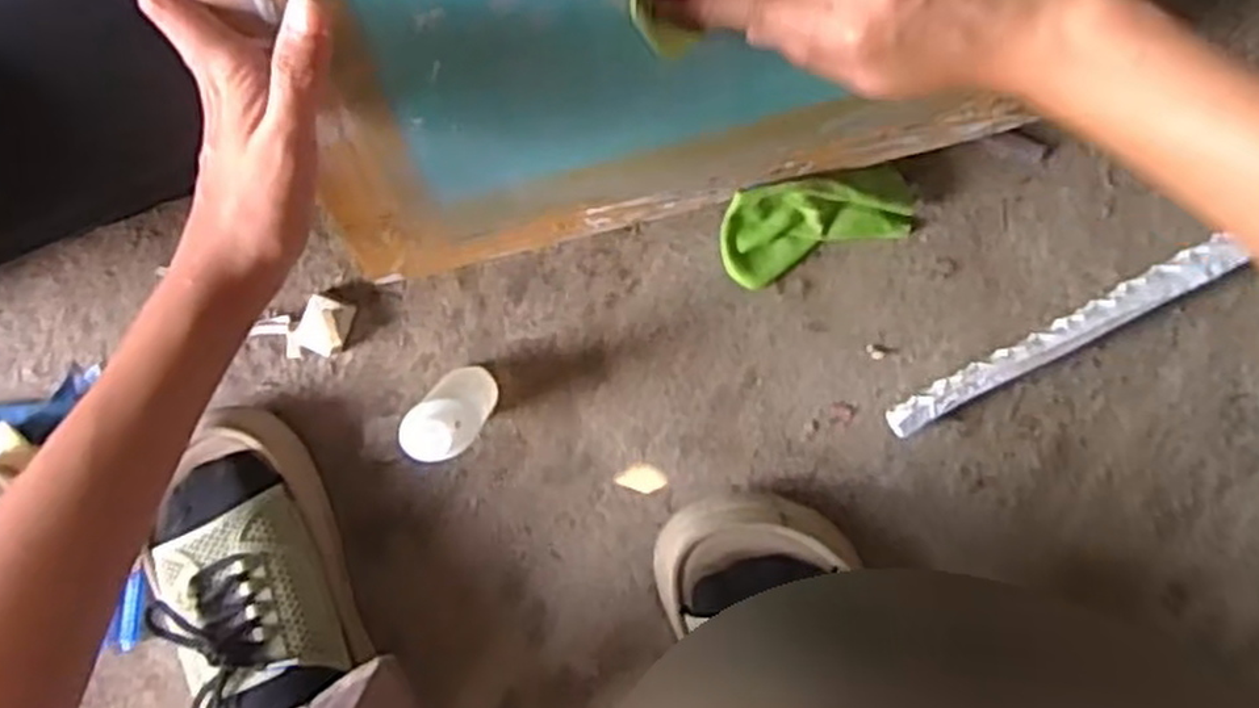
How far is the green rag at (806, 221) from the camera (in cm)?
52.4
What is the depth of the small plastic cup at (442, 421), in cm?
51.9
